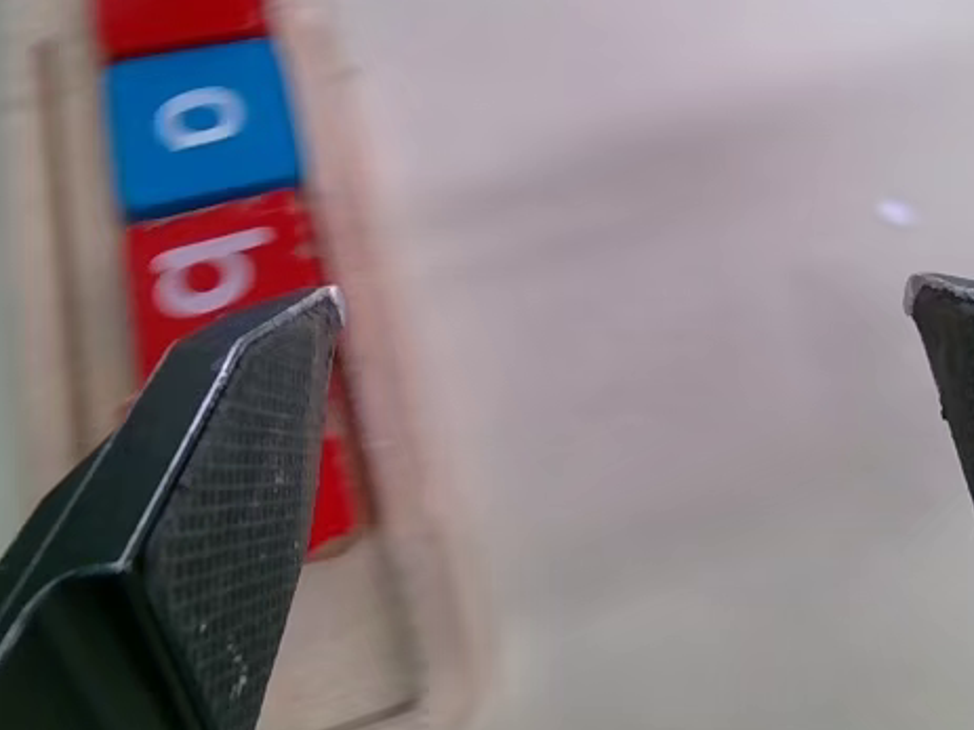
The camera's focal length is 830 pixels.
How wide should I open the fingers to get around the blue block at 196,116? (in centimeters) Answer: ~3.1 cm
